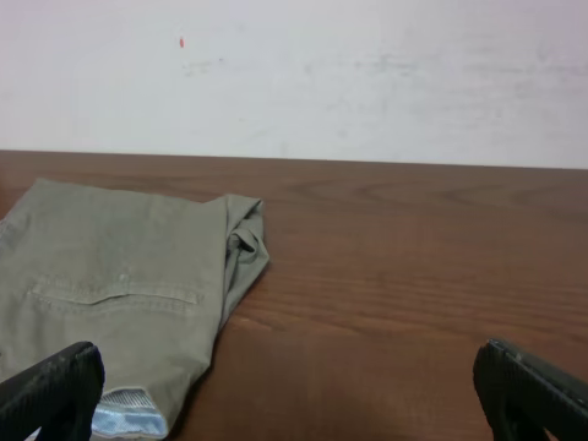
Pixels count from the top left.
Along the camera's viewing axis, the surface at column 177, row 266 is 33.0 centimetres out.
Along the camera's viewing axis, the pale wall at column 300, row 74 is 54.9 centimetres out.
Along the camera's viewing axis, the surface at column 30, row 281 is 31.6 centimetres out.
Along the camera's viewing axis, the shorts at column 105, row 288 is 31.5 centimetres out.
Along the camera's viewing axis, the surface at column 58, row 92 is 58.3 centimetres out.
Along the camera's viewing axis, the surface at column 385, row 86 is 55.0 centimetres out.
